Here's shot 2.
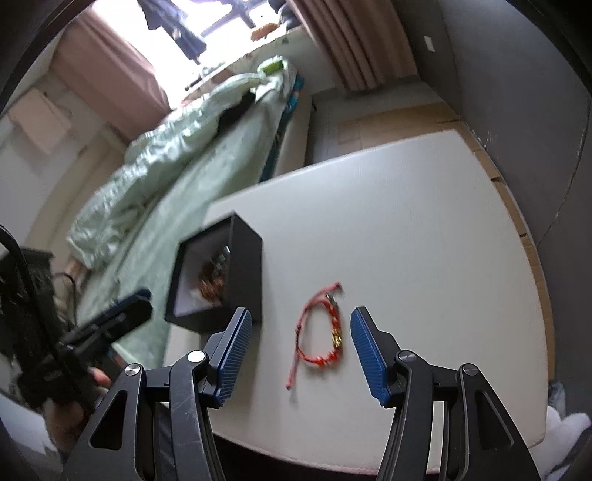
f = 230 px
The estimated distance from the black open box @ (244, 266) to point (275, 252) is 4.7 cm.
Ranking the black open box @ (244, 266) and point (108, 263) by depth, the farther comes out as point (108, 263).
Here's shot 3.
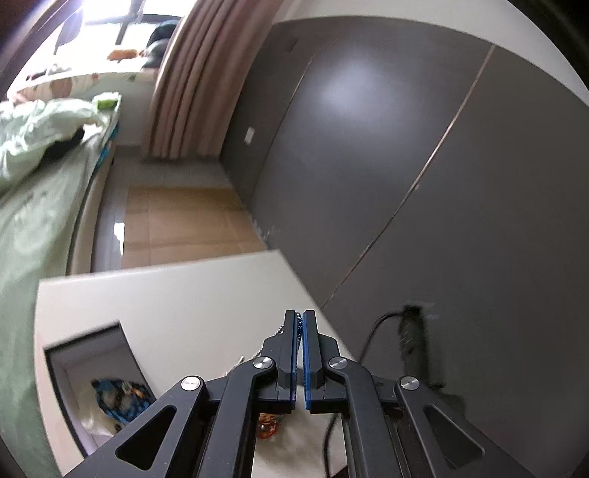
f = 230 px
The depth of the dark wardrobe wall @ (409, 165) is 55.6 cm.
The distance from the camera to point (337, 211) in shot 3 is 77.2 cm.
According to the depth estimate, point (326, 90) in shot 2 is 134.6 cm from the camera.
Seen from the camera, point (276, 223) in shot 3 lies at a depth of 106.1 cm.
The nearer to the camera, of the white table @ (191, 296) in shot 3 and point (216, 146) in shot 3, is the white table @ (191, 296) in shot 3.
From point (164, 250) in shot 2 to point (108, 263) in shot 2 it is 57.8 cm.
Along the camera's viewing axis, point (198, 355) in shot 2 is 7.4 cm out.
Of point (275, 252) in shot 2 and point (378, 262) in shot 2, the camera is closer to point (378, 262) in shot 2.
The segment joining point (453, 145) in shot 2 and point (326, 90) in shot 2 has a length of 156.6 cm.
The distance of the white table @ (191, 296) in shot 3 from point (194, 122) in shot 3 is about 141.0 cm.
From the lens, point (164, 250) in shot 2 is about 42.1 cm away.
